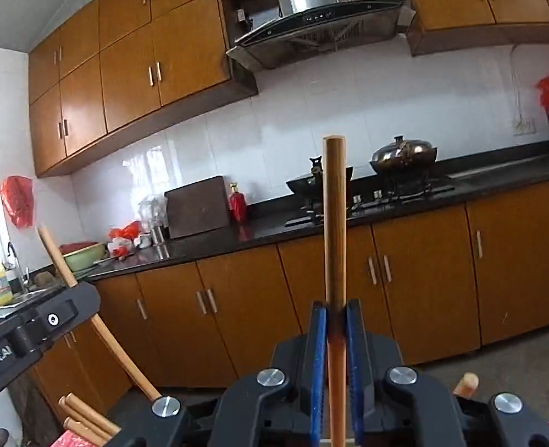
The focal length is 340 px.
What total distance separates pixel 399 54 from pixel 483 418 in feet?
6.461

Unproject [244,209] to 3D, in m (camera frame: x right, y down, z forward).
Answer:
(-0.171, -0.080, 1.940)

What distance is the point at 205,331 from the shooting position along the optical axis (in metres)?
1.553

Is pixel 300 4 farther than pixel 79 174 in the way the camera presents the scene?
No

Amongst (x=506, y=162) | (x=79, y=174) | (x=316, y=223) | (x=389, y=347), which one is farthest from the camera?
(x=79, y=174)

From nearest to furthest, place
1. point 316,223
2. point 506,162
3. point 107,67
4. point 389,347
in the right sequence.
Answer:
1. point 389,347
2. point 316,223
3. point 506,162
4. point 107,67

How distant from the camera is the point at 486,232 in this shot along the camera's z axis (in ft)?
3.779

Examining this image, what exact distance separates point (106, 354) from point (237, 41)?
1781 mm

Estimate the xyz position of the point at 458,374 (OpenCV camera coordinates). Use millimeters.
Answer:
(764, 660, 1197)

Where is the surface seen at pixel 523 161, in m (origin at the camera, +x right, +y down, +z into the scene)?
(1.338, -0.352, 1.461)

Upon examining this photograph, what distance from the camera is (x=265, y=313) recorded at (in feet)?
4.767

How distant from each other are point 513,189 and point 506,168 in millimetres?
392

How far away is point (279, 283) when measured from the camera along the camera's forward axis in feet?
4.617

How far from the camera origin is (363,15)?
4.192 ft

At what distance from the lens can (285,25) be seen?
134.2cm

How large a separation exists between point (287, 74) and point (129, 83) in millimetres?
914

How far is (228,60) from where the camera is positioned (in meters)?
1.527

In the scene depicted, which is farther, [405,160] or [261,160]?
[261,160]

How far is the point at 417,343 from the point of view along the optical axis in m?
1.308

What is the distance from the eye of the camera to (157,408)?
0.228 ft

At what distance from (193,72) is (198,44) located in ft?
0.490

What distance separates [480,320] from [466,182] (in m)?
0.619

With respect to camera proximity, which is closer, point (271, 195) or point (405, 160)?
point (405, 160)
